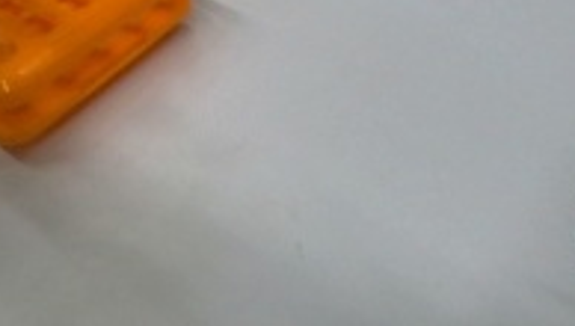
Depth of the spot at pixel (226, 146) from the viewer, in millimeters?
281 mm
What's nearer the camera in this picture, the spot at pixel (22, 60) or the spot at pixel (324, 125)?
the spot at pixel (22, 60)
Would you say the spot at pixel (25, 271) is behind the spot at pixel (63, 125), depth-wise, from the camera's view? (yes/no)
no
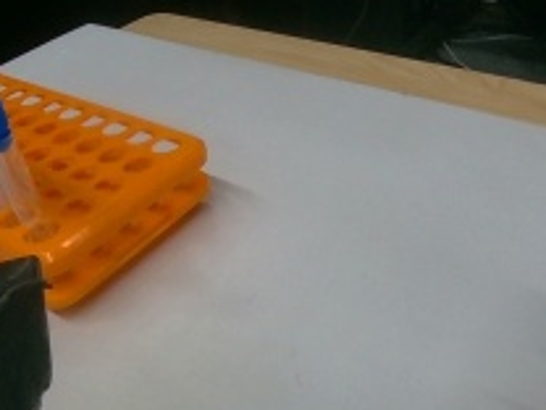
Depth of the spot at pixel (232, 332) from the viewer, in millimeters?
279 mm
What's nearer the camera in this picture, the spot at pixel (447, 40) or the spot at pixel (484, 193)?
the spot at pixel (484, 193)
Would you say the spot at pixel (510, 161) is behind the spot at pixel (492, 1), depth-wise, from the camera's view? (yes/no)
no
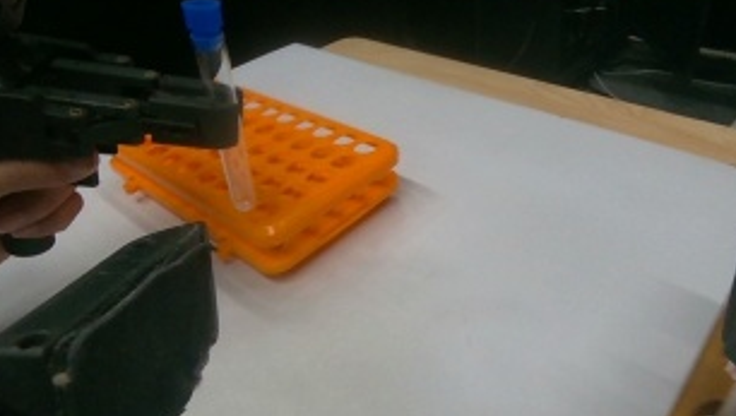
Depth of the spot at pixel (73, 97) from the viewer, in millimeters?
241 mm
What's nearer the camera in this picture, the spot at pixel (275, 402) or the spot at pixel (681, 42)?
the spot at pixel (275, 402)
Would you say the spot at pixel (248, 70) is behind the spot at pixel (222, 342), depth-wise, from the camera's view? (yes/no)
yes
